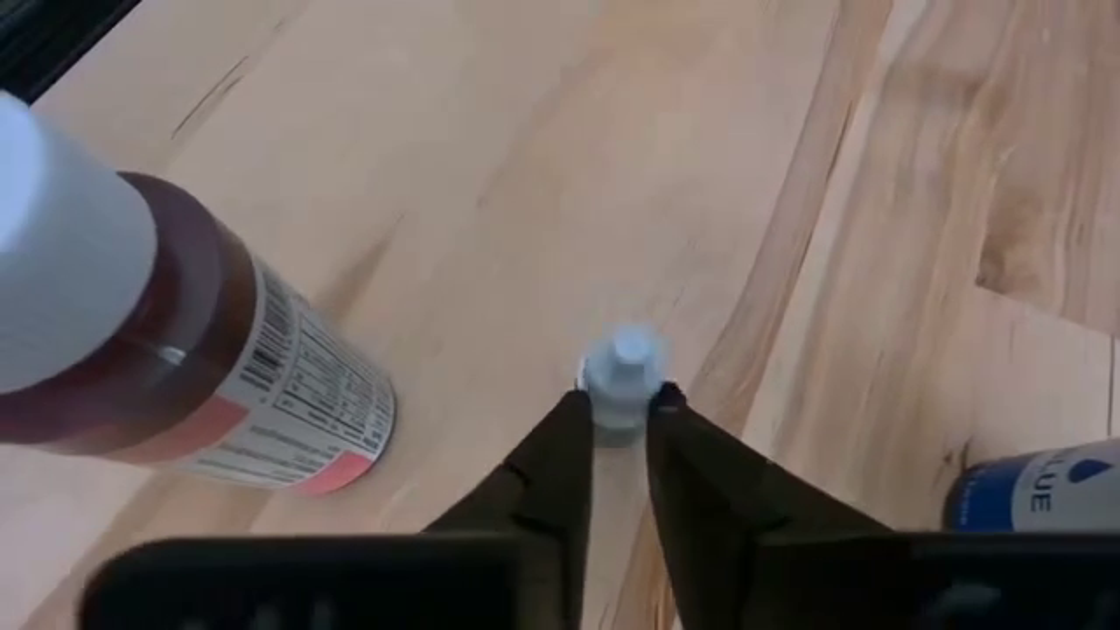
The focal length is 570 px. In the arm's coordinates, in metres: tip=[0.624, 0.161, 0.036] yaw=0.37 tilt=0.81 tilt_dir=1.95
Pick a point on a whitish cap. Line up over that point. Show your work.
Whitish cap: at (622, 370)
Going straight down, the gripper lands at: (619, 426)
Gap right in the image ≈ 0.000 m
Gap up in the image ≈ 0.008 m
Image right, in the arm's axes = (cos(yaw), sin(yaw)) = (cos(0.37), sin(0.37)) = (0.932, 0.362)
Image up, in the arm's axes = (-sin(yaw), cos(yaw)) = (-0.362, 0.932)
Move = gap right × image right + gap up × image up = 0.000 × (0.932, 0.362) + 0.008 × (-0.362, 0.932) = (-0.003, 0.007) m
New position = tip + move = (0.624, 0.161) + (-0.003, 0.007) = (0.621, 0.168) m
Length of the move = √((-0.003)² + 0.007²) = 0.008 m
Lined up before the move (within 0.02 m)? 0.008 < 0.02, so yes
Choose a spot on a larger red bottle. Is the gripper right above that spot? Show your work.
Larger red bottle: at (212, 375)
Going straight down, the gripper lands at: (619, 426)
Gap right in the image ≈ -0.053 m
Gap up in the image ≈ -0.009 m (as if seen from straight overhead; perspective puts the point's pixel above the landing spot)
Image right, in the arm's axes = (cos(yaw), sin(yaw)) = (cos(0.37), sin(0.37)) = (0.932, 0.362)
Image up, in the arm's axes = (-sin(yaw), cos(yaw)) = (-0.362, 0.932)
Move = gap right × image right + gap up × image up = -0.053 × (0.932, 0.362) + (-0.009) × (-0.362, 0.932) = (-0.046, -0.028) m
New position = tip + move = (0.624, 0.161) + (-0.046, -0.028) = (0.578, 0.133) m
Length of the move = √((-0.046)² + (-0.028)²) = 0.054 m
Lined up (within 0.02 m)? 0.054 ≥ 0.02, so no
